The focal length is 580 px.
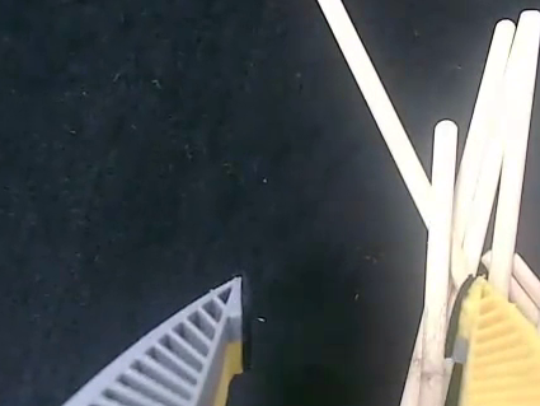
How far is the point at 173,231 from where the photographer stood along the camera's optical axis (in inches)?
6.21

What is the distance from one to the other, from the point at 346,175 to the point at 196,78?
51 millimetres

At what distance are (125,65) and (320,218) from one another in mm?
71

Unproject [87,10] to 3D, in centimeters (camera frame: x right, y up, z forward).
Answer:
(-5.3, 5.5, 17.3)

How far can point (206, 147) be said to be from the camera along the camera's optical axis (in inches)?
6.41

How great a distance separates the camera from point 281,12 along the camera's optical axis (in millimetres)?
172

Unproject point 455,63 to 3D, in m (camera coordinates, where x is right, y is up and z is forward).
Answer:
(0.054, 0.041, 0.167)

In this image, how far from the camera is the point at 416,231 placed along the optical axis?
0.511ft

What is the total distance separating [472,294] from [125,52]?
11.6 cm

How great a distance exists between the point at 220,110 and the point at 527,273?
0.314 feet

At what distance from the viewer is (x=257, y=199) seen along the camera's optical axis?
159 mm

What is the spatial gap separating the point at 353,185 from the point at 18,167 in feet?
0.300

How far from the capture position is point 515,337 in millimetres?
105

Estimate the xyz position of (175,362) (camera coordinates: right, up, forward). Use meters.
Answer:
(-0.016, -0.028, 0.101)

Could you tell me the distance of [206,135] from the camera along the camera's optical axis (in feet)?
0.536

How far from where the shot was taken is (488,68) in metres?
0.165

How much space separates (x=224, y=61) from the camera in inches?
6.64

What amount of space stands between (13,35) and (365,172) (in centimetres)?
10.8
